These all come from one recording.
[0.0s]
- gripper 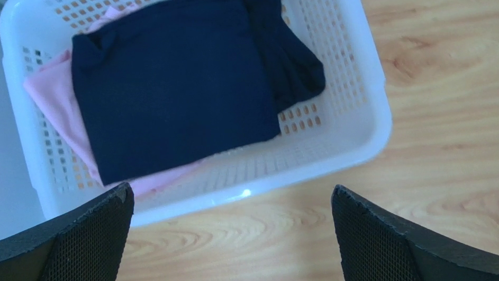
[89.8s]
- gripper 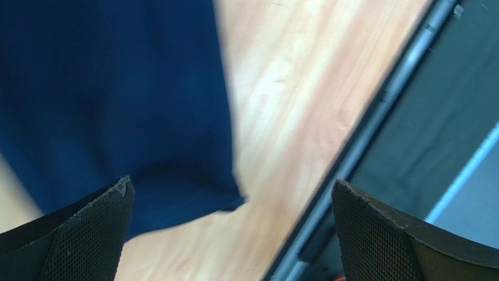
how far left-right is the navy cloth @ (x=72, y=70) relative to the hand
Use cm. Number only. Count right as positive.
-9.6
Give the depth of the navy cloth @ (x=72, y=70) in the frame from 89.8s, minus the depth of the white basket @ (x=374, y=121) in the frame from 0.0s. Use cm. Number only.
-10.9
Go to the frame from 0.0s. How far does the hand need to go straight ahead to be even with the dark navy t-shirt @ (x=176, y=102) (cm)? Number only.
21.1
